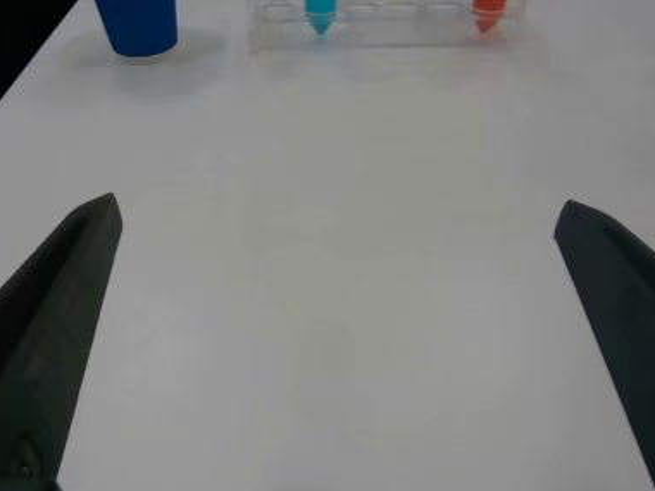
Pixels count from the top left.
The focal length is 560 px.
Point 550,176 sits 371 mm from the camera.
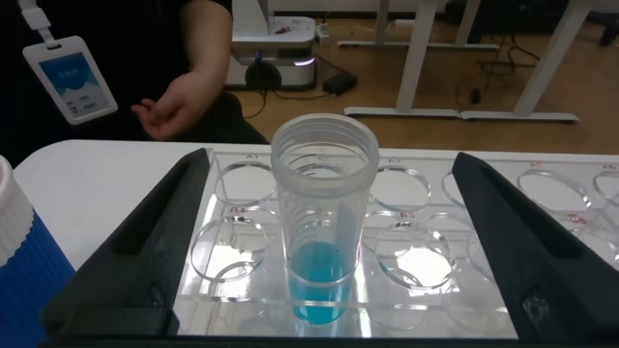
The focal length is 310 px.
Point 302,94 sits 1790 mm from the camera.
